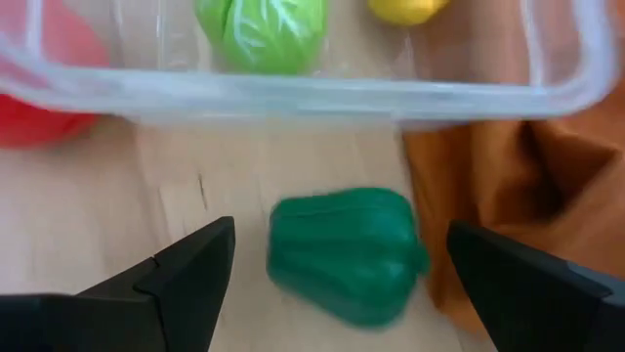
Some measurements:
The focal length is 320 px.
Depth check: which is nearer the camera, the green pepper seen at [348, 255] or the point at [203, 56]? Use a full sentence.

For the green pepper seen at [348, 255] versus the point at [203, 56], closer to the camera is the green pepper seen at [348, 255].

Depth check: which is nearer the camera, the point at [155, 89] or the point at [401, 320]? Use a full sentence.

For the point at [155, 89] versus the point at [401, 320], closer to the camera is the point at [155, 89].

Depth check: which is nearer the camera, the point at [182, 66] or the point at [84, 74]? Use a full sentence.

For the point at [182, 66] versus the point at [84, 74], closer to the camera is the point at [84, 74].

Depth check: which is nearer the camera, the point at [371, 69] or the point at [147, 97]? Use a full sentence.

For the point at [371, 69] versus the point at [147, 97], closer to the camera is the point at [147, 97].

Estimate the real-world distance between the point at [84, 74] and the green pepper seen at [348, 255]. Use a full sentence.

The distance from the point at [84, 74] to the green pepper seen at [348, 255] is 8.2 cm.

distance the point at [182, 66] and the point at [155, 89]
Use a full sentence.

As the crow flies, the point at [182, 66] to the point at [155, 89] is 8.2 cm.

